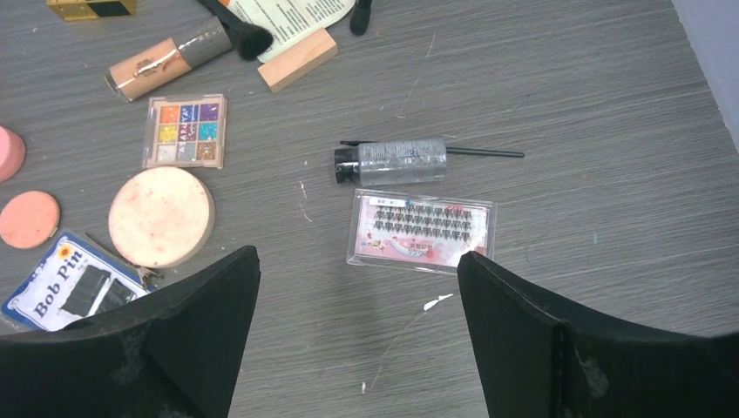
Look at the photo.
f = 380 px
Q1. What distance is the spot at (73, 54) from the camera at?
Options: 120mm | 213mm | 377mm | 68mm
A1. 377mm

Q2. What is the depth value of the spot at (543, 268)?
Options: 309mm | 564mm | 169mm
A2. 309mm

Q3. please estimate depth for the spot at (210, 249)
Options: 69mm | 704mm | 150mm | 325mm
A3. 325mm

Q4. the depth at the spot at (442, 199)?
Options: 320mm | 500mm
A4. 320mm

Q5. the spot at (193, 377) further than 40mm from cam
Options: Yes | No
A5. Yes

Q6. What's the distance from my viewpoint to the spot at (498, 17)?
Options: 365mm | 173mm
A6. 365mm

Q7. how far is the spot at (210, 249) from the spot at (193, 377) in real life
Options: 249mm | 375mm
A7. 249mm

